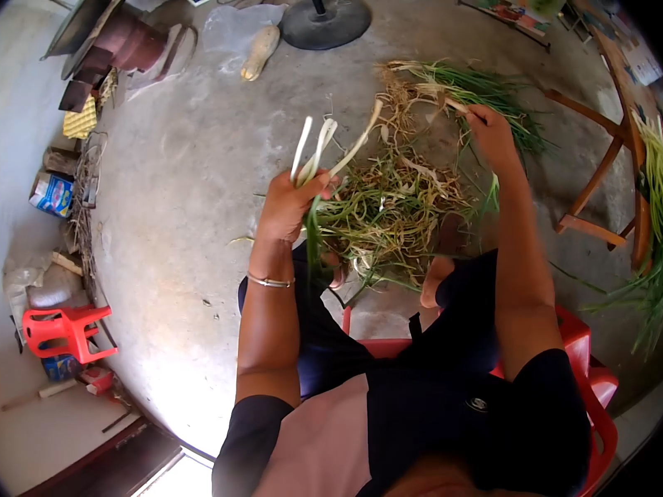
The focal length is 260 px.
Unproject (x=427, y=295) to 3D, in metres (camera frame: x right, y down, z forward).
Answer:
(0.284, 0.137, 0.705)

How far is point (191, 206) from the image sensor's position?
0.939m

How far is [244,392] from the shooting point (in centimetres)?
30.0

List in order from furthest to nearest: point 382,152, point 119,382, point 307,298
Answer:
1. point 119,382
2. point 382,152
3. point 307,298

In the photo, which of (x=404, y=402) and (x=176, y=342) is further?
(x=176, y=342)

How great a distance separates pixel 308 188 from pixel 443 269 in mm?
564

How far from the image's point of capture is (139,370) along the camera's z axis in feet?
3.681

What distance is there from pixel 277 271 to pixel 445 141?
738 mm

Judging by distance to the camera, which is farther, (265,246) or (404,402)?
(404,402)

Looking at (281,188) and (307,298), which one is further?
(307,298)

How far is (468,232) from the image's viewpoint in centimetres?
69.5

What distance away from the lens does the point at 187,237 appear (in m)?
0.953

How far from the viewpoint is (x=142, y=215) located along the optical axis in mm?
986

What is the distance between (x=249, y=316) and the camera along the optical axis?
323 millimetres

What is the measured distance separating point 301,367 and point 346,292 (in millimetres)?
459

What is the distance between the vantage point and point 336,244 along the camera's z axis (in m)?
0.789

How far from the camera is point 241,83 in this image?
2.811 ft

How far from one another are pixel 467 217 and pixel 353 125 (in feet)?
1.580

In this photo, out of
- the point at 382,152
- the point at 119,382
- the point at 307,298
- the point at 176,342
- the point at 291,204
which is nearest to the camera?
the point at 291,204

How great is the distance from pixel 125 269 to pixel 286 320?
1275 mm

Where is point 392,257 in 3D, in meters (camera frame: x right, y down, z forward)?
(0.197, 0.030, 0.803)

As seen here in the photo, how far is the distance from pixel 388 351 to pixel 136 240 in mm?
1230

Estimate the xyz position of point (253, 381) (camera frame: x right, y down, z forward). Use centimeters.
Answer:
(-10.6, 18.5, 30.6)
